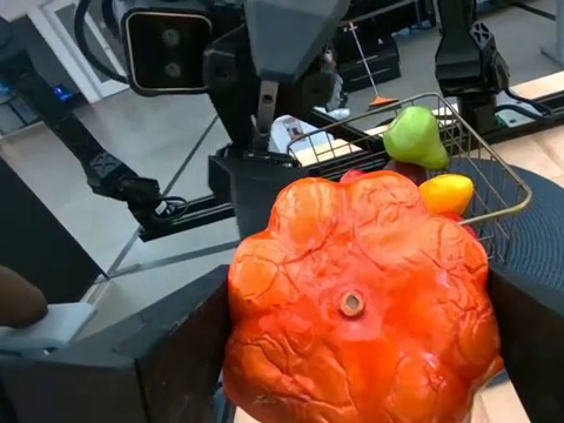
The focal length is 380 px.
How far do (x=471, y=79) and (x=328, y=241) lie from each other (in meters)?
0.536

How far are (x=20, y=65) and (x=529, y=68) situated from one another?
2.729 meters

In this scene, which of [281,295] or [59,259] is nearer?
[281,295]

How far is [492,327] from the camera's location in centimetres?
8.3

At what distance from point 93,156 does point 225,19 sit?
1.720ft

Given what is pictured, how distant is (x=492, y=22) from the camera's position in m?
3.199

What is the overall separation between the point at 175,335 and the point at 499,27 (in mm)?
3855

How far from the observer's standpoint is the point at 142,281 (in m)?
2.152

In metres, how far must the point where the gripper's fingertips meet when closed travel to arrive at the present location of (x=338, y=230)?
0.025

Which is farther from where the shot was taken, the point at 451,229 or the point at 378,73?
the point at 378,73

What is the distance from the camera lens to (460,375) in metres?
0.076

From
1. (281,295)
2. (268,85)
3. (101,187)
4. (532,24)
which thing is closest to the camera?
(281,295)

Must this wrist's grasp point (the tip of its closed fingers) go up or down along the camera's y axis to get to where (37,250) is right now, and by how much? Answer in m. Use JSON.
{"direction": "down", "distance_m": 0.176}

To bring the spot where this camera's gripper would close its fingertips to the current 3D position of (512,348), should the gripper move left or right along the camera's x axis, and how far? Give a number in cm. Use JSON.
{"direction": "right", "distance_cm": 3.2}

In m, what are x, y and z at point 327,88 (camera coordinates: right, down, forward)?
(0.027, -0.071, 0.219)

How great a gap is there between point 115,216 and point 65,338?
2438 millimetres

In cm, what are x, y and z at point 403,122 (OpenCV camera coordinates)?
(15.2, -11.1, 46.1)

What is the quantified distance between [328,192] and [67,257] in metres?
2.372

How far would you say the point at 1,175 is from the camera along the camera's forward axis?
1925mm

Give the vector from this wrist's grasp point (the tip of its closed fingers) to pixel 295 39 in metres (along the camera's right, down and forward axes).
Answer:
(-0.017, -0.076, 0.017)

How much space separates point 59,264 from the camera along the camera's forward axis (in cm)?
208.4

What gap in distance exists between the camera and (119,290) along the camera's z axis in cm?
216.5

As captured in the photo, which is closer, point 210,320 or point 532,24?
point 210,320

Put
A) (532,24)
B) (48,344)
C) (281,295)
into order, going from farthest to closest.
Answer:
(532,24)
(48,344)
(281,295)

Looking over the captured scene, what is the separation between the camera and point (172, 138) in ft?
12.948

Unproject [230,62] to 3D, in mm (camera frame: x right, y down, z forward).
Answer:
(-26, -78, 202)

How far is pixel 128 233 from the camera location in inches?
106.08
